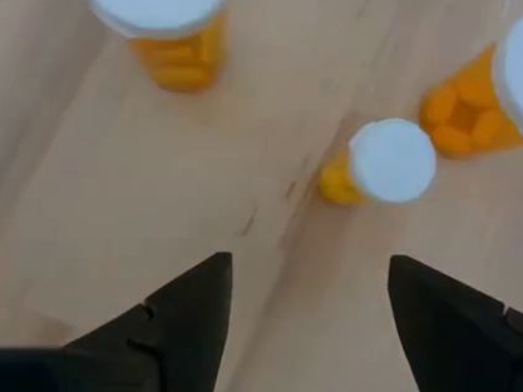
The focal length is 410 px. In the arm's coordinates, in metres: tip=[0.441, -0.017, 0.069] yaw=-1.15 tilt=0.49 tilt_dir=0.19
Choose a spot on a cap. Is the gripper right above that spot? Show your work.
Cap: pixel (158, 0)
Where the gripper would land: (284, 269)
Offset right in the image ≈ -0.045 m
Offset up in the image ≈ 0.078 m
Image right, in the arm's axes = (cos(yaw), sin(yaw)) = (cos(-1.15), sin(-1.15)) = (0.408, -0.913)
Image up, in the arm's axes = (-sin(yaw), cos(yaw)) = (0.913, 0.408)
Move = offset right × image right + offset up × image up = -0.045 × (0.408, -0.913) + 0.078 × (0.913, 0.408) = (0.053, 0.073) m
Target = tip + move = (0.441, -0.017) + (0.053, 0.073) = (0.494, 0.056) m
Distance to move = √(0.053² + 0.073²) = 0.090 m
Lined up (within 0.02 m)? 0.090 ≥ 0.02, so no
